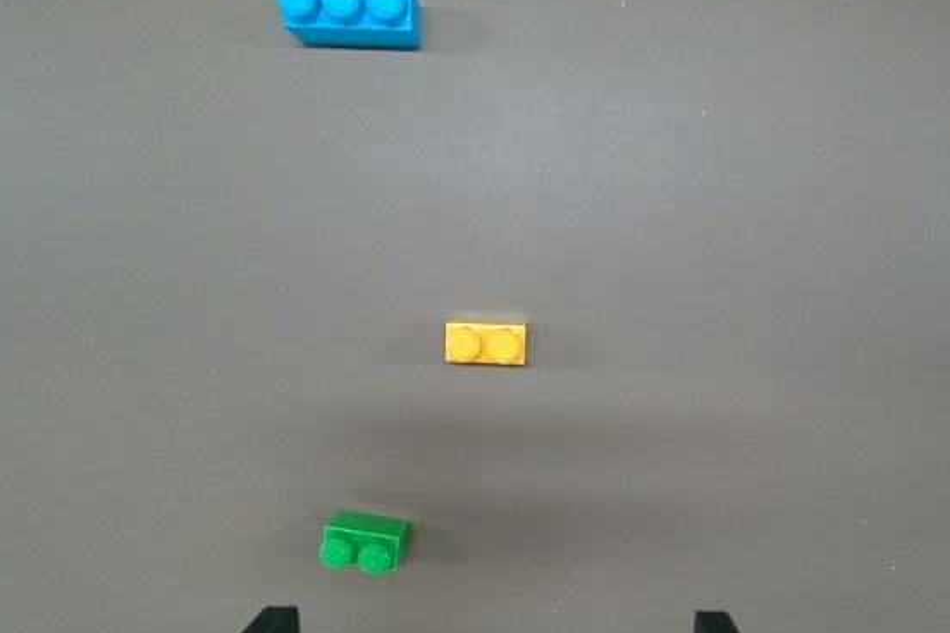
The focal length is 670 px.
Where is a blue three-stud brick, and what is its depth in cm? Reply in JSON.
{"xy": [327, 12], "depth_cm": 46.4}
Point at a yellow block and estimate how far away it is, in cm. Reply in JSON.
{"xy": [474, 343], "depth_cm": 52.2}
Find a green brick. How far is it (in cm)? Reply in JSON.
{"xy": [367, 540], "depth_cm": 54.0}
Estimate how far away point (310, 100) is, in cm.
51.8
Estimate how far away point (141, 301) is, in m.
0.547
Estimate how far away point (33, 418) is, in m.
0.565
